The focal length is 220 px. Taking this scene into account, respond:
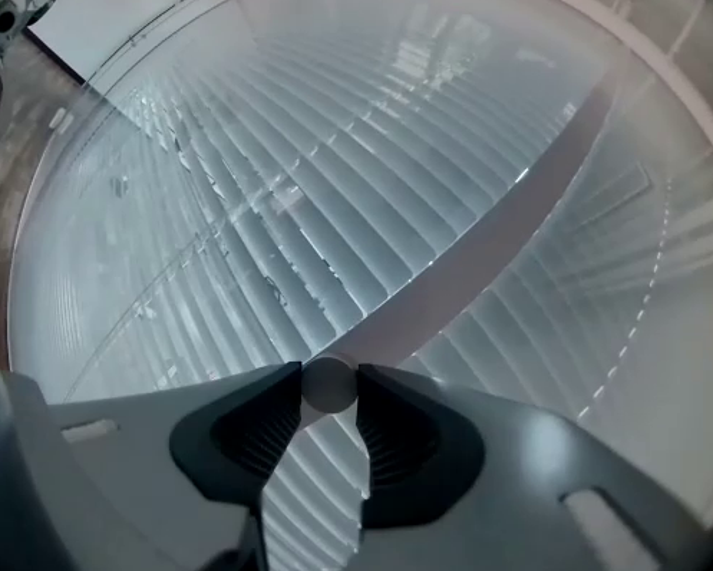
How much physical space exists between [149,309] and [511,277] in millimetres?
341

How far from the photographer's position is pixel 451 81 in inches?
7.37

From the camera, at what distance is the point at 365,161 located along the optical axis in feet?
0.592

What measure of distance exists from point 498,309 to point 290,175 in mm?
210

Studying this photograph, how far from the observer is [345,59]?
0.676ft

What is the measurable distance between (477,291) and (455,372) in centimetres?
5.7

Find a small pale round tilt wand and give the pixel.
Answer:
[332, 386]

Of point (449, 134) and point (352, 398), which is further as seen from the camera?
point (449, 134)

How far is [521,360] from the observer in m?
0.140

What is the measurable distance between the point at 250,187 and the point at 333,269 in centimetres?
12.5

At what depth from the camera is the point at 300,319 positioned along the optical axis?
6.40 inches

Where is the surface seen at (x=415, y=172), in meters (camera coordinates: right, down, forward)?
(0.053, -0.097, 0.173)

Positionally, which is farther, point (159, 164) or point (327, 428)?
point (159, 164)

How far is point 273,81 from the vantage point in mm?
207

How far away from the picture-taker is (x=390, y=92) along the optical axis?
0.191 m

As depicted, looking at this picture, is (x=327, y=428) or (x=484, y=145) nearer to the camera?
(x=327, y=428)

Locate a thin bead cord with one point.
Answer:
(626,346)

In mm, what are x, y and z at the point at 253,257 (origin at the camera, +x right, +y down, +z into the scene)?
(-90, -24, 176)

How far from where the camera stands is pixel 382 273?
16.1cm
